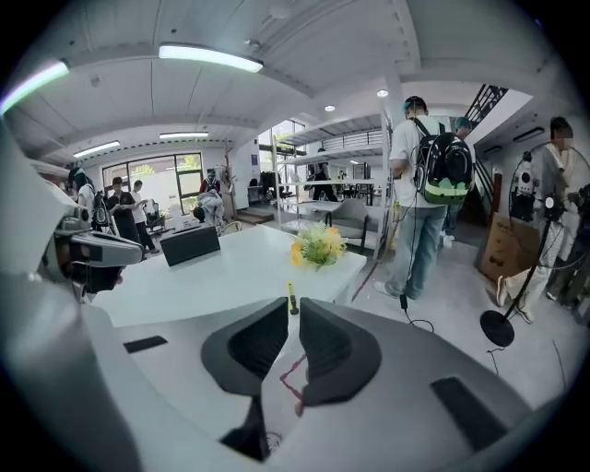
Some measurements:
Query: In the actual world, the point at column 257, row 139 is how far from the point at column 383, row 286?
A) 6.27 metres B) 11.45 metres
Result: A
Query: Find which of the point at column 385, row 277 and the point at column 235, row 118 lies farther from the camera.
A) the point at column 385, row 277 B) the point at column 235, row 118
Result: B
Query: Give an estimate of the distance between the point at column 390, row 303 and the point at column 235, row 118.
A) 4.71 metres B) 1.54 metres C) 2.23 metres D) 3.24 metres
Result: A
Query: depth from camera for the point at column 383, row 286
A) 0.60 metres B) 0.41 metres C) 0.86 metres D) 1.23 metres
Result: D
